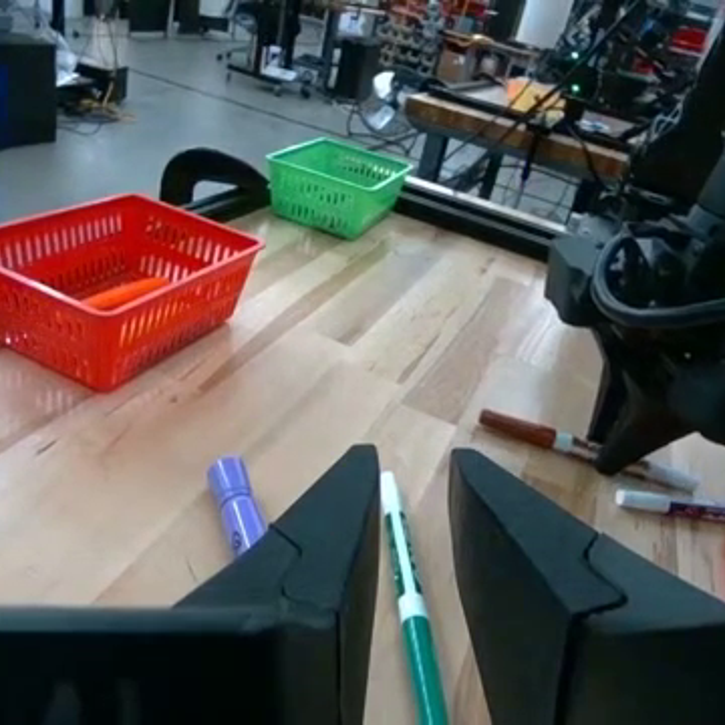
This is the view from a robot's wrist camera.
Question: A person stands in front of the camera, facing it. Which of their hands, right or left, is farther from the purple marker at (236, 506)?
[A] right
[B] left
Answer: B

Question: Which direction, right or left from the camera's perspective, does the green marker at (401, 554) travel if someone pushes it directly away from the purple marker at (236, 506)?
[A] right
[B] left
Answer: A

